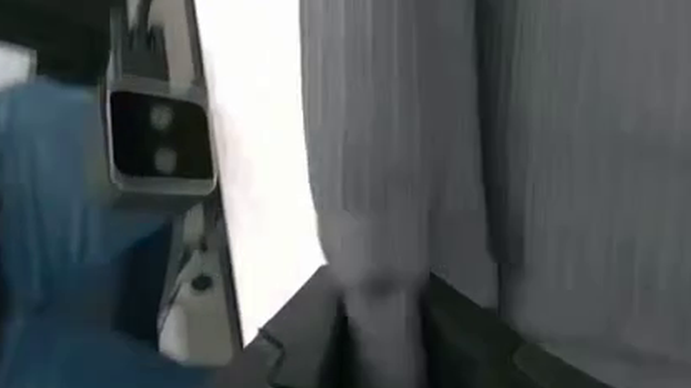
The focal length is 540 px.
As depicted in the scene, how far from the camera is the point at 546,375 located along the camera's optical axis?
0.065m

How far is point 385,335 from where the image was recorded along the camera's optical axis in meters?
0.088

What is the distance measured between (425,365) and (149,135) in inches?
6.13

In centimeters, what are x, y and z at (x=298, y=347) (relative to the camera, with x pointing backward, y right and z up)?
(-7.0, -0.6, -2.0)

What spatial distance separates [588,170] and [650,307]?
0.105ft

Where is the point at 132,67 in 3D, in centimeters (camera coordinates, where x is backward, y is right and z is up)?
(-22.4, -9.0, 5.4)

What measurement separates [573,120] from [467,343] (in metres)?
0.075

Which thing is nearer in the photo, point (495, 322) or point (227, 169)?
point (495, 322)

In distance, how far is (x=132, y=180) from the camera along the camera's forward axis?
0.645 ft

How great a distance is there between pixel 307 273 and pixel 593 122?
0.332 ft

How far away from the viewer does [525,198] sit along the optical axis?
0.432 ft

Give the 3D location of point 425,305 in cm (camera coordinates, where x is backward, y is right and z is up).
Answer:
(-8.9, 1.3, -1.8)

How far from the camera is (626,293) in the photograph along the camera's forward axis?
0.120 m

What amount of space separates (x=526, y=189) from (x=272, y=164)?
0.098 meters

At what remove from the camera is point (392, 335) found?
0.290ft

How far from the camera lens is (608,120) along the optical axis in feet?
0.404

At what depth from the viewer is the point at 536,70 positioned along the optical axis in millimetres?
131

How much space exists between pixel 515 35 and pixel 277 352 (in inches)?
4.01

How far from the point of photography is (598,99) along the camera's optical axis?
12.4 cm

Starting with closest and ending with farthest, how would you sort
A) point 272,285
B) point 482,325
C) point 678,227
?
point 482,325 < point 678,227 < point 272,285

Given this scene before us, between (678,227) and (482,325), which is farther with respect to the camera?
(678,227)

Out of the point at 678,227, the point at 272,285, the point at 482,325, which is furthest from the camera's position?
the point at 272,285
